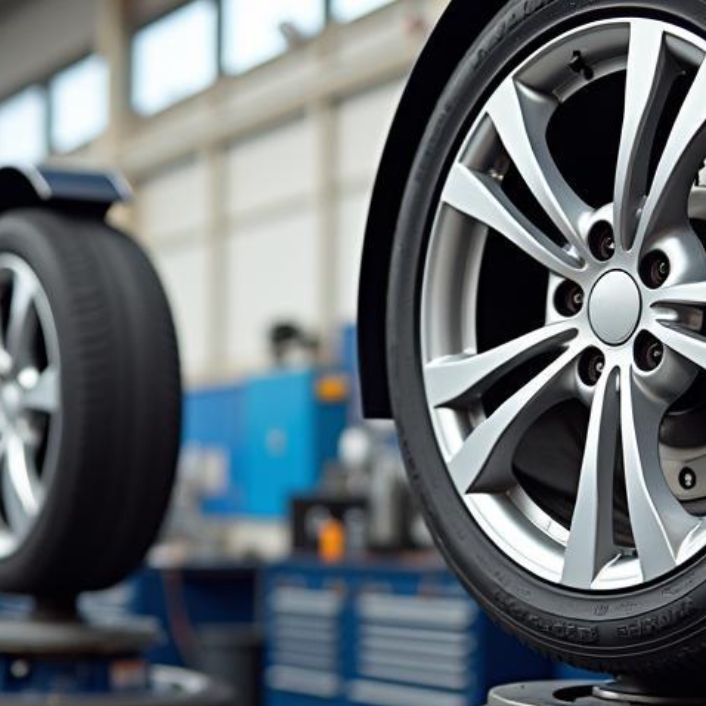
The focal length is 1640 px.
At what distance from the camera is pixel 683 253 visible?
174 centimetres

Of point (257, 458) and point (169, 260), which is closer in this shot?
point (257, 458)

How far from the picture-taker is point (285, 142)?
8.79m

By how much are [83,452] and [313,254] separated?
5.12 meters

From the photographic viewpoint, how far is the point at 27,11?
1210cm

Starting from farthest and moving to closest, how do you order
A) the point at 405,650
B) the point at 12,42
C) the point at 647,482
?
the point at 12,42 → the point at 405,650 → the point at 647,482

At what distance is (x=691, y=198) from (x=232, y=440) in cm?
639

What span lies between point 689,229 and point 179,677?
2.21 metres

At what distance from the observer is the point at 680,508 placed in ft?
5.70

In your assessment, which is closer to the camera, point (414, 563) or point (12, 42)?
point (414, 563)

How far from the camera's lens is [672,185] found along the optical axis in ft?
5.70

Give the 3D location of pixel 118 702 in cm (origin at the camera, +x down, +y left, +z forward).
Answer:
(71, 47, 327)

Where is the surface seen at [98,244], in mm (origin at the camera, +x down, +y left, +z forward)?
(-229, 540, 3485)

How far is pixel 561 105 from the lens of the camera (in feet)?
6.58

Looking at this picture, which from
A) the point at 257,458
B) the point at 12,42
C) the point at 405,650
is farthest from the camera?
the point at 12,42

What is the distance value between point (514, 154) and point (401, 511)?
3.63 metres

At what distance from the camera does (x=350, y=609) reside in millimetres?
5278

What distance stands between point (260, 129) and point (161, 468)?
572cm

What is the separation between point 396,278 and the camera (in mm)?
2082

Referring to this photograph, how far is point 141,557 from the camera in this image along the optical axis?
3453 millimetres

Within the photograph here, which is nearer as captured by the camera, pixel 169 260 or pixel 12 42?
pixel 169 260

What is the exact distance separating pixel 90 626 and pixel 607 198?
1748 millimetres

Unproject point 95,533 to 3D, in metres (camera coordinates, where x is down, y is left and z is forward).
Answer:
(0.37, 0.53, 3.37)
